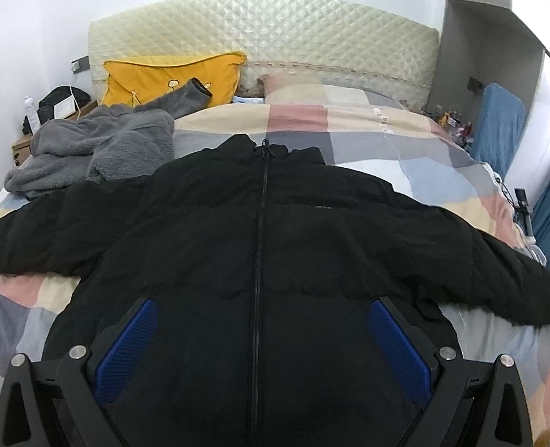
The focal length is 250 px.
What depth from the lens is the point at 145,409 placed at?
0.543ft

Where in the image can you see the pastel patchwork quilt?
(0, 324)

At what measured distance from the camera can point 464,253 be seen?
329 millimetres

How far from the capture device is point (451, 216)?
391 millimetres

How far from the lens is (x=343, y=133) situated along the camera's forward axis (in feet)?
2.268

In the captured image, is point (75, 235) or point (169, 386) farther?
point (75, 235)

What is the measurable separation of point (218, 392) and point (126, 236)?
11.01 inches

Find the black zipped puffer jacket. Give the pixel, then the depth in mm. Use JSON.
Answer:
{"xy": [265, 243], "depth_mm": 352}

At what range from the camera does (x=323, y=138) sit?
671mm

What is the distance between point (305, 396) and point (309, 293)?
0.412 ft

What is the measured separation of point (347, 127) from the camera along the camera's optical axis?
2.343ft

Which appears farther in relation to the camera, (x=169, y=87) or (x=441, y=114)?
(x=441, y=114)

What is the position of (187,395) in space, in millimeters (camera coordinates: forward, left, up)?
(183, 79, -161)

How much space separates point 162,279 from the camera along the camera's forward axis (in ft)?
0.991

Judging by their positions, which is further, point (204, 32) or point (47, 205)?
point (204, 32)

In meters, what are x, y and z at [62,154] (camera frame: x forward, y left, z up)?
(0.497, 0.596, 0.200)

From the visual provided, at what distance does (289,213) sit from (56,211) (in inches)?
17.08

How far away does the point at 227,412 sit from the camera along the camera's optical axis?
17.5cm

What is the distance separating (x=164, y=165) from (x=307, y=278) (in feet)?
1.132
